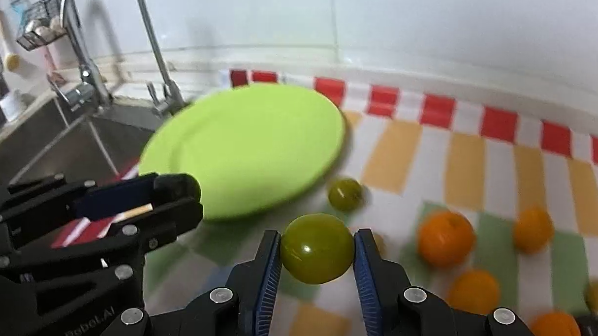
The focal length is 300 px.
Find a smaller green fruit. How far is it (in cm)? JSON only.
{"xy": [345, 195], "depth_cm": 22.4}
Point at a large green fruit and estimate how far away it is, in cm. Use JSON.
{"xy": [318, 256], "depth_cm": 10.4}
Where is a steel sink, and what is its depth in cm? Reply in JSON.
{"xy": [62, 133], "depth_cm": 46.8}
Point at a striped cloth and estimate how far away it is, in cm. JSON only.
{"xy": [460, 163], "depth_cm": 26.6}
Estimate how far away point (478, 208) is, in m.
0.223
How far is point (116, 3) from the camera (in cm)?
44.9
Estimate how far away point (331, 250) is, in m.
0.105
